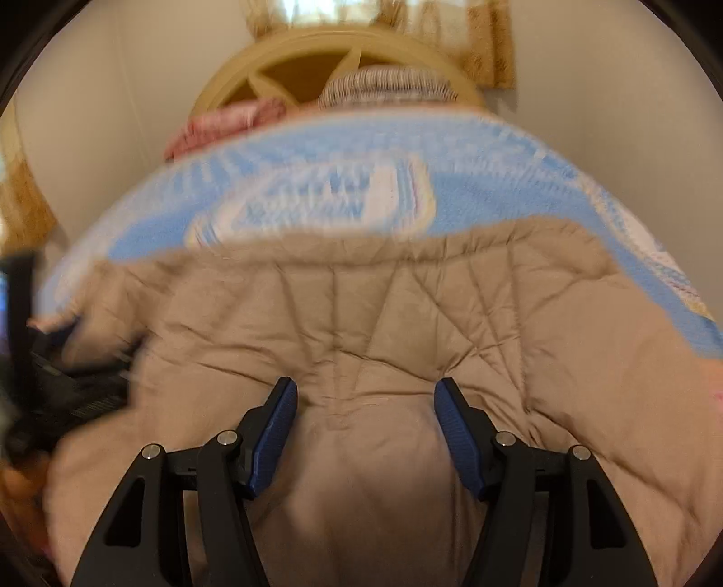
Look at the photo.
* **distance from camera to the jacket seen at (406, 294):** 14cm
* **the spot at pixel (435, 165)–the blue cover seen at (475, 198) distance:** 13cm
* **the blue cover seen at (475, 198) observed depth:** 30cm
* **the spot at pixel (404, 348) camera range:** 13cm
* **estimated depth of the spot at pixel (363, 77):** 95cm
